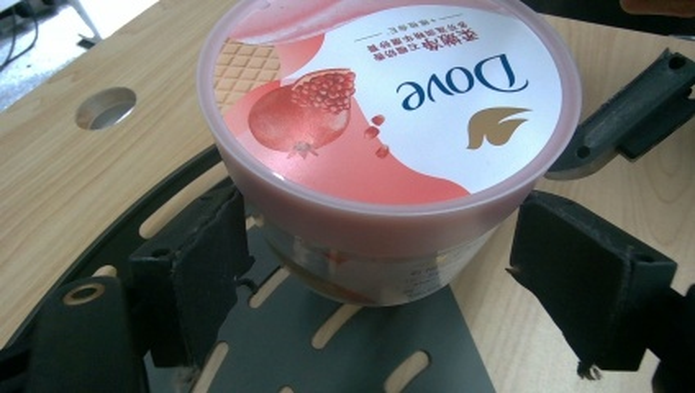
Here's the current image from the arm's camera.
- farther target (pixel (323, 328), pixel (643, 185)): pixel (643, 185)
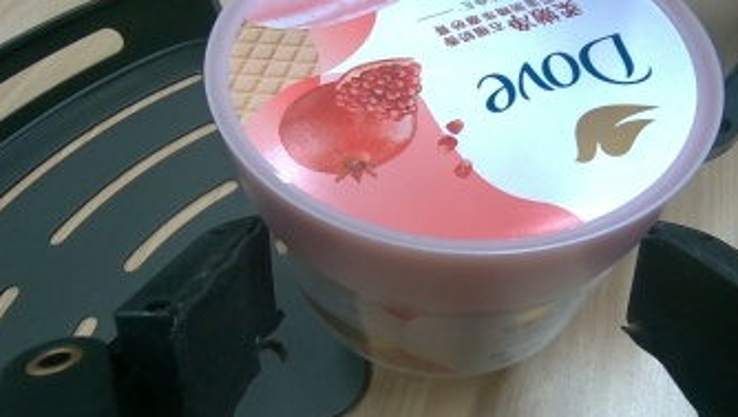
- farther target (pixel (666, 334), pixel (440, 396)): pixel (440, 396)
